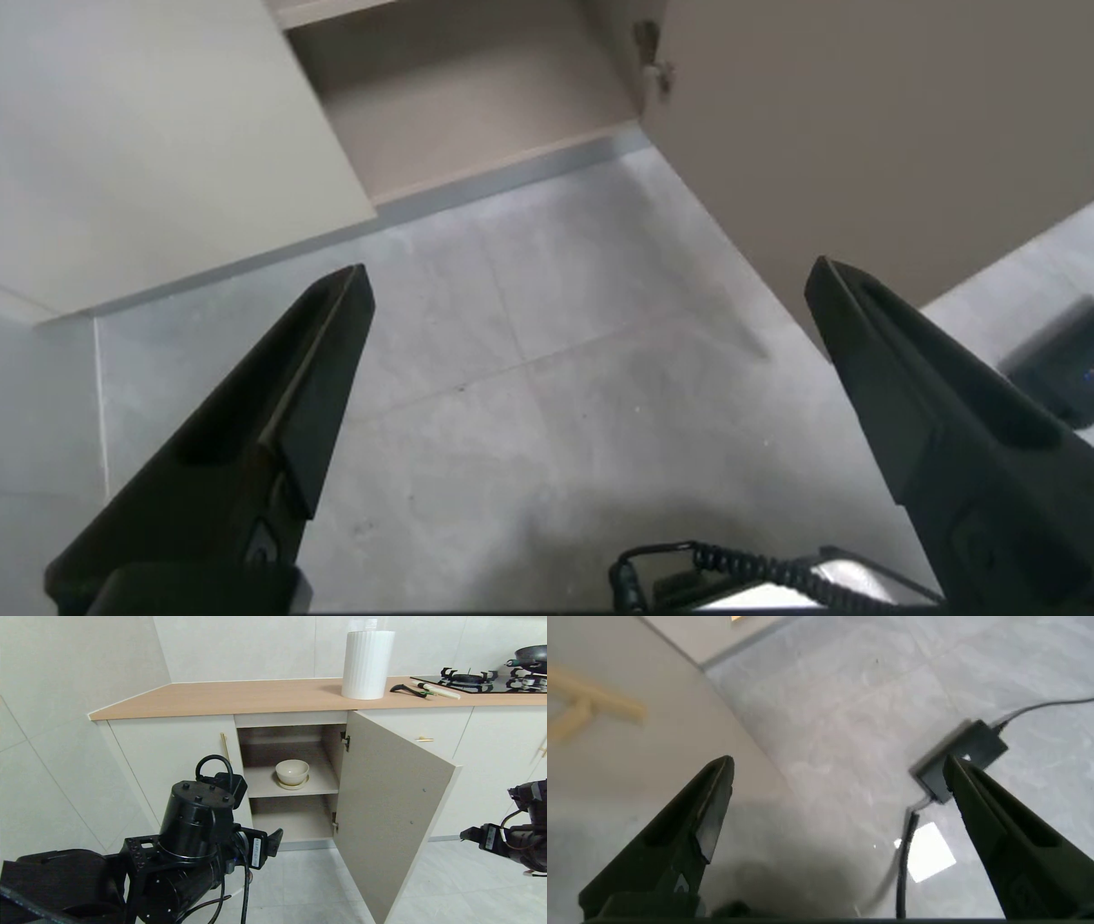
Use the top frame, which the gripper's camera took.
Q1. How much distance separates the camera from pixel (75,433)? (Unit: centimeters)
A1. 72.1 centimeters.

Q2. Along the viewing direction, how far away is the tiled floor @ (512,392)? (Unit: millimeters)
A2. 797 millimeters.

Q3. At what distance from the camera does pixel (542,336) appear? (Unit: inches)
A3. 32.5 inches.

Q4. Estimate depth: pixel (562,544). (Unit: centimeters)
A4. 73.2 centimeters.

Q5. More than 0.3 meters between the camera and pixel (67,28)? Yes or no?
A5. Yes.

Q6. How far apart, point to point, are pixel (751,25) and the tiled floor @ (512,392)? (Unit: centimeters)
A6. 51.7 centimeters.

